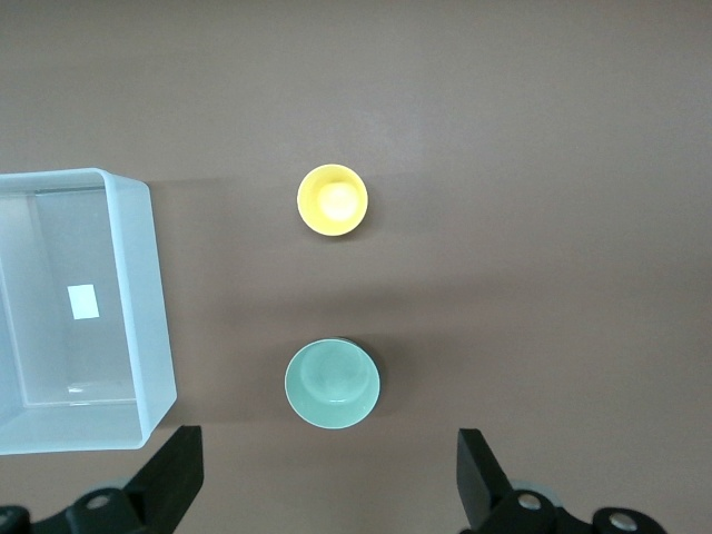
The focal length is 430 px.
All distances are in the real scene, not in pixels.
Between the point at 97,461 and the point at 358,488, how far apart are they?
0.388 m

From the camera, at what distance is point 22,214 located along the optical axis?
1.842 ft

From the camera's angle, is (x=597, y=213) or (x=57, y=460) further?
(x=57, y=460)

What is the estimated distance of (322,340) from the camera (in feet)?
1.848

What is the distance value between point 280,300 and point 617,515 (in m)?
0.507

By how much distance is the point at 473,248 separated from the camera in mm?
554

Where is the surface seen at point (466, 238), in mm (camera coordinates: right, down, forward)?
(137, -42, 552)

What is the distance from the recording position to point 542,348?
0.576 m

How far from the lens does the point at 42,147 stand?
545 millimetres

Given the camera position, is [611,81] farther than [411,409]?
No

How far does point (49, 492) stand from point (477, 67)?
0.847 m

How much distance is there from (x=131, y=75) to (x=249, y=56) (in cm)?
14.9

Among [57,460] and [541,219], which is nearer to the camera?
[541,219]

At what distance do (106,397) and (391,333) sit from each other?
415 mm

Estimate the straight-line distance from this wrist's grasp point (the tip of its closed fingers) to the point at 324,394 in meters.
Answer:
0.452

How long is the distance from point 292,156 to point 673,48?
1.536ft

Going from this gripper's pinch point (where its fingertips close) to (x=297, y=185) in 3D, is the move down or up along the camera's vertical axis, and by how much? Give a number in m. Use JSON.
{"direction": "up", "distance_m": 0.172}

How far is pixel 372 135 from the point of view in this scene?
1.744 feet

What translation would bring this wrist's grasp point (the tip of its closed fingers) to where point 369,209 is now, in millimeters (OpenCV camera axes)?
(24, -141, 385)

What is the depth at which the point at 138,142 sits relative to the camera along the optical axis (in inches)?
21.29

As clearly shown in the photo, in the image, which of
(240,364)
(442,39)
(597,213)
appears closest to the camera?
(442,39)

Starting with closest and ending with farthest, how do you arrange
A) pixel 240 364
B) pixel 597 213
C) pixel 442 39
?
1. pixel 442 39
2. pixel 597 213
3. pixel 240 364

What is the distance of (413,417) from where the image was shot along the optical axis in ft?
1.978

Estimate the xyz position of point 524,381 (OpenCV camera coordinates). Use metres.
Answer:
(0.225, 0.149, 0.586)

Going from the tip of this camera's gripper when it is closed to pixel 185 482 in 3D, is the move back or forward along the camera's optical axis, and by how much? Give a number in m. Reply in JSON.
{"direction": "back", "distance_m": 0.029}

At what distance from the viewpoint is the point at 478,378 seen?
1.928 feet

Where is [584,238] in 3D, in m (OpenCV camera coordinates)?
(0.287, -0.042, 0.547)
